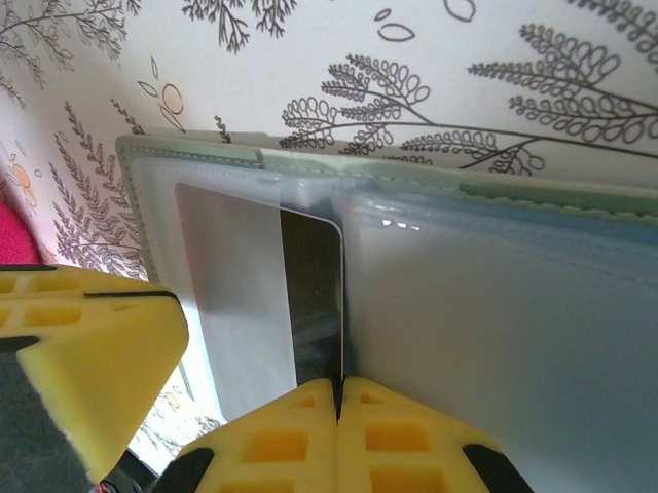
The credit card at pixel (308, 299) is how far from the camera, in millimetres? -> 92 millimetres
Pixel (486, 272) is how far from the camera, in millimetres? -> 64 millimetres
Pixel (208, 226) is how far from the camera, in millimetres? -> 111 millimetres
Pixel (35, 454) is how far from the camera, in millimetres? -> 77 millimetres
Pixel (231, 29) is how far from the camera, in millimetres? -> 81 millimetres
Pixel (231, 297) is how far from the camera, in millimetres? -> 117 millimetres
